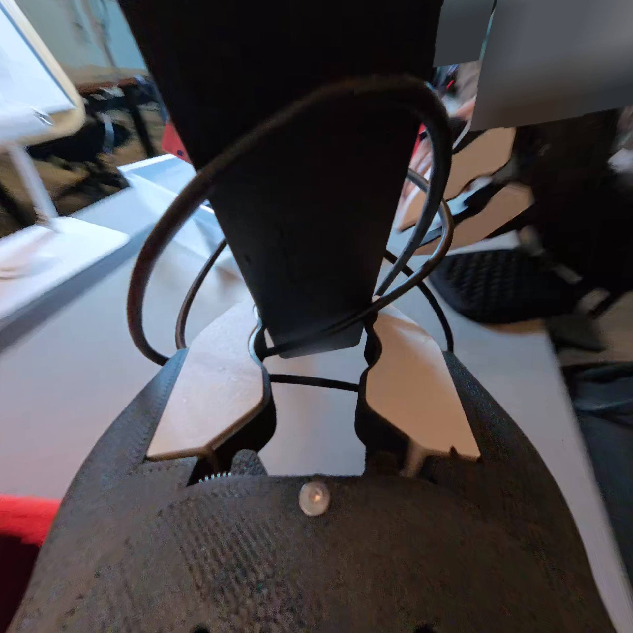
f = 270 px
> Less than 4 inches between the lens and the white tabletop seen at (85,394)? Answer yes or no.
No.
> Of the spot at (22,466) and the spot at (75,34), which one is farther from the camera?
That's the spot at (75,34).
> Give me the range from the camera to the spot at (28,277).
I'd say 14.3 inches.
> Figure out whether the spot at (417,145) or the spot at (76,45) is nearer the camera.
The nearer one is the spot at (417,145).
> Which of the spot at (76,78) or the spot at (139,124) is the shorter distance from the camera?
the spot at (76,78)
